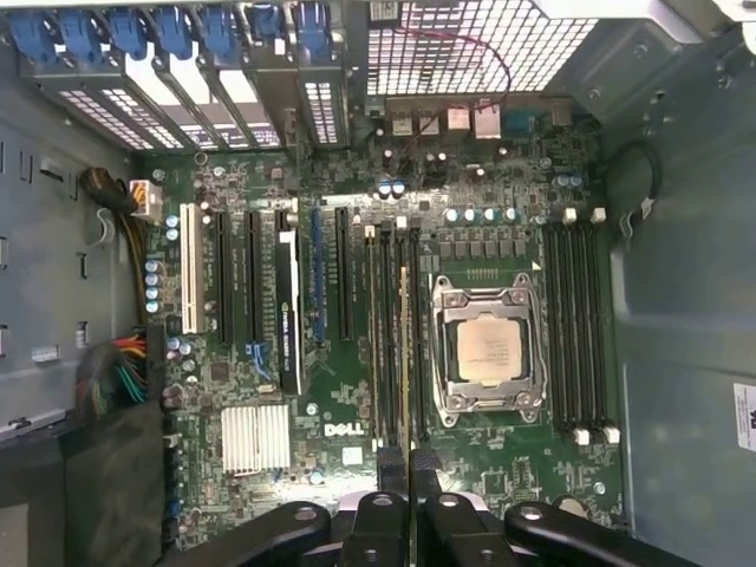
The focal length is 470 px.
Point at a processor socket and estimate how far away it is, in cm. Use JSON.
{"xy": [489, 369], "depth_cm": 31.5}
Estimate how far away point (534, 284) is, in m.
0.33
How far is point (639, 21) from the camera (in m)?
0.20
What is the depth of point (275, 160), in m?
0.33
